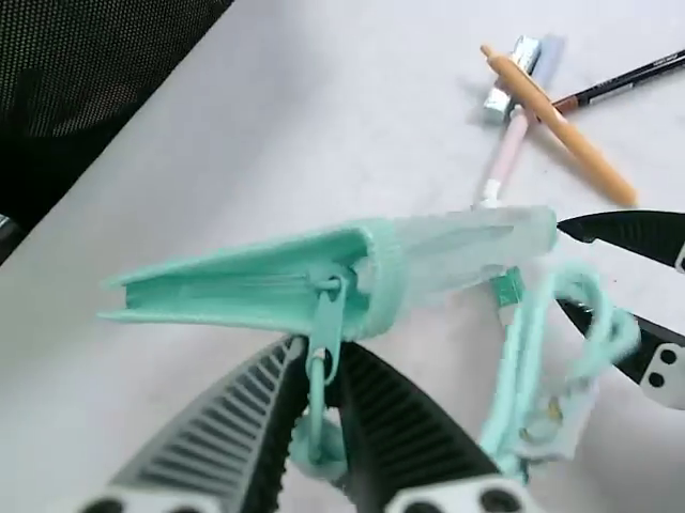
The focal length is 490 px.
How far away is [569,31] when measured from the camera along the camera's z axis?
30.4cm

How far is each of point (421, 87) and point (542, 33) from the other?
0.264 feet

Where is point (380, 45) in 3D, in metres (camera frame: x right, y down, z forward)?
(0.033, -0.137, 0.328)

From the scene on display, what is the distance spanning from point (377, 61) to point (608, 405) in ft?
0.821

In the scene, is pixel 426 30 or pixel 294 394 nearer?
pixel 294 394

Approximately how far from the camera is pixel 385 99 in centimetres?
32.3

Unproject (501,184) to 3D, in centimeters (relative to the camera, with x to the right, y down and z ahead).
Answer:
(10.3, -3.9, 29.6)

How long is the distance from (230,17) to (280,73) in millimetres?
60

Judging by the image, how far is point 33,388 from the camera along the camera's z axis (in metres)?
0.348

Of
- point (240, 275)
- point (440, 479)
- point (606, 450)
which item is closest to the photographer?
point (440, 479)

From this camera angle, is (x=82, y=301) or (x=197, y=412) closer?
(x=197, y=412)

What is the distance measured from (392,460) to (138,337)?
0.952 ft

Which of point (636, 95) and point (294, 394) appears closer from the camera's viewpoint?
point (294, 394)

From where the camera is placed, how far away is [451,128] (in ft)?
1.021

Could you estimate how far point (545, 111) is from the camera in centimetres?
28.1

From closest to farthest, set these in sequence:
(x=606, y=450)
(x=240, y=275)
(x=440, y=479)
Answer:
(x=440, y=479), (x=240, y=275), (x=606, y=450)

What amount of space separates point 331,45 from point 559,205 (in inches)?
7.19

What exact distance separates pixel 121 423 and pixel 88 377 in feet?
0.134

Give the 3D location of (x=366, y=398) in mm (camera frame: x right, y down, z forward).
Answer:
(7, 32, 105)

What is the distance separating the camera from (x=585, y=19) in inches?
11.93

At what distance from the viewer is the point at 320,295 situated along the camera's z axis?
12.7cm

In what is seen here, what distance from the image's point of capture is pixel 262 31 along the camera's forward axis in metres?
0.347

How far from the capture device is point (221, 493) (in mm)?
80
